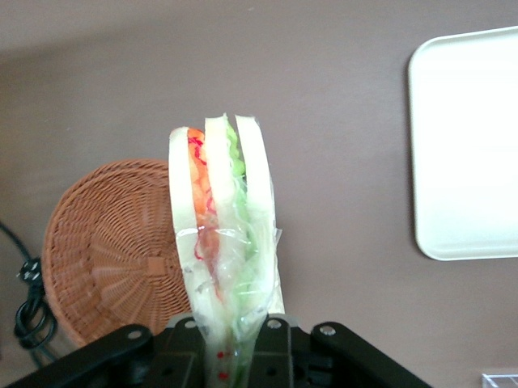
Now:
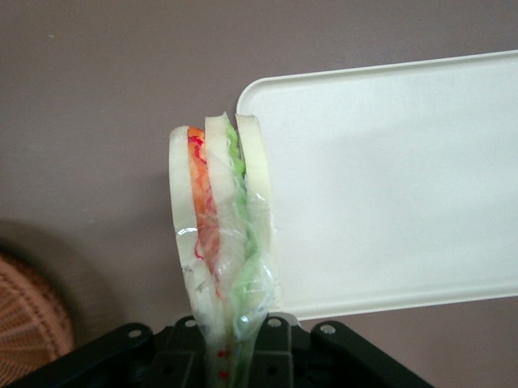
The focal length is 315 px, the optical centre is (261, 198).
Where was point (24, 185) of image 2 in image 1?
hidden
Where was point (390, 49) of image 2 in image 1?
out of view
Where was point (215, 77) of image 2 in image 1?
[391, 37]
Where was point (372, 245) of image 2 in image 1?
out of view
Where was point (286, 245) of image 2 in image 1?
[445, 190]
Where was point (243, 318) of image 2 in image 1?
moved
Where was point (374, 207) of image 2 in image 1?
out of view
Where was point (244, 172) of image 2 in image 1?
moved
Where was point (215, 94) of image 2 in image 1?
[389, 53]
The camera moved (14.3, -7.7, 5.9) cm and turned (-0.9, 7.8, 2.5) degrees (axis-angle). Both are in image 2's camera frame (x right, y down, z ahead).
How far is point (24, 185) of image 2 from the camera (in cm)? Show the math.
In image 1: hidden, so can't triangulate
Depth ≈ 34.3 cm
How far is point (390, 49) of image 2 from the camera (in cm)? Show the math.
In image 1: out of view, so can't triangulate
Depth ≈ 32.5 cm
